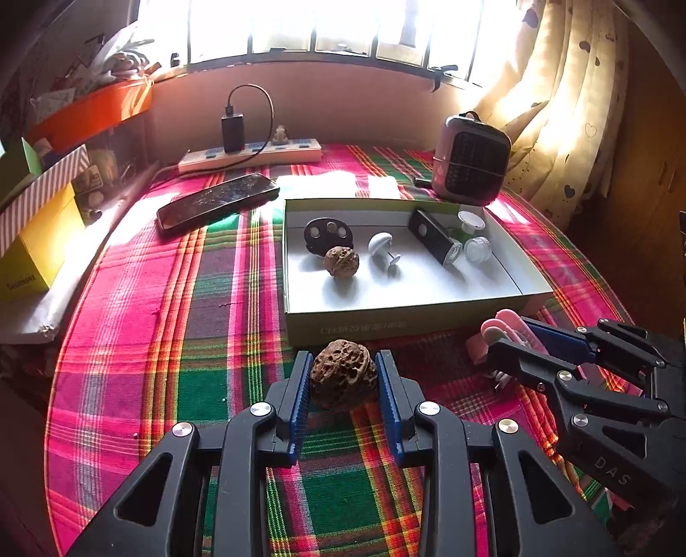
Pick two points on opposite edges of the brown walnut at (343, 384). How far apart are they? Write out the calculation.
Real size ≈ 3.0 cm
Edges: (343, 339), (343, 410)
Size in pixels = 410 − 339 = 71 px
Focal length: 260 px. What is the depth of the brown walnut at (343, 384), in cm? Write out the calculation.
Distance from the camera = focal length × real size ÷ size in pixels = 260 × 3.0 ÷ 71 = 11.0 cm
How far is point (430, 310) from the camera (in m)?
0.170
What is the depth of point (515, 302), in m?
0.189
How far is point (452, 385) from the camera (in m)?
0.167
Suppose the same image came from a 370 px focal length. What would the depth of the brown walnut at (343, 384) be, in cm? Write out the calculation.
Distance from the camera = focal length × real size ÷ size in pixels = 370 × 3.0 ÷ 71 = 15.6 cm
